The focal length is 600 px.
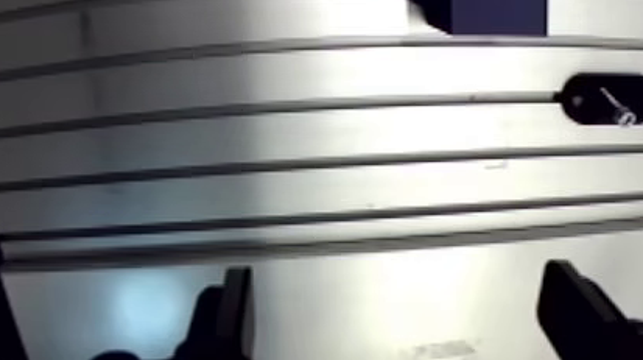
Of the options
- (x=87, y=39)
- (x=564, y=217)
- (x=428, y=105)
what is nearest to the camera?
(x=87, y=39)

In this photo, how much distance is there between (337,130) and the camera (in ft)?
1.61

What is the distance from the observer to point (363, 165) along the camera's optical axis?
1.657ft

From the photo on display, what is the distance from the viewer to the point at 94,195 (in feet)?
1.62

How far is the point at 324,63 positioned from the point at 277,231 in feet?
0.50

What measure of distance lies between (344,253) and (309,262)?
32 millimetres

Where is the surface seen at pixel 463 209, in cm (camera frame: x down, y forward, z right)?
(2.6, 52.9, 12.8)

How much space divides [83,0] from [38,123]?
11.3cm

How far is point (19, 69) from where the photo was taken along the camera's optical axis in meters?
0.45

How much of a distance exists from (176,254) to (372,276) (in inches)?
6.93

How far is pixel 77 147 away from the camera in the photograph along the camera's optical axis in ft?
1.57

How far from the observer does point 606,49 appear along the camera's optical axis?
1.580ft

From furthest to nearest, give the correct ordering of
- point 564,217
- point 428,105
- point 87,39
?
point 564,217 → point 428,105 → point 87,39

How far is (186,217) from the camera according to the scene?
1.664 feet

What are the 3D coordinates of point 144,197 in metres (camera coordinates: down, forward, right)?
(0.014, 0.498, -0.152)

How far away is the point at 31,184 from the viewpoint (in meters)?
0.49

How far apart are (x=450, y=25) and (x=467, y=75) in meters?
0.09

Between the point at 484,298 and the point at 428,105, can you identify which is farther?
the point at 484,298

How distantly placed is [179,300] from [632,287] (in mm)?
461

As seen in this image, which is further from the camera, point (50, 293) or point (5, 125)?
point (50, 293)

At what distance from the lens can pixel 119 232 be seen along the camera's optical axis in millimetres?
510

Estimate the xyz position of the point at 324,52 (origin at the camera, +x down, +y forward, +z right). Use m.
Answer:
(-0.101, 0.467, 0.003)

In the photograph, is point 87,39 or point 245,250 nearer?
point 87,39
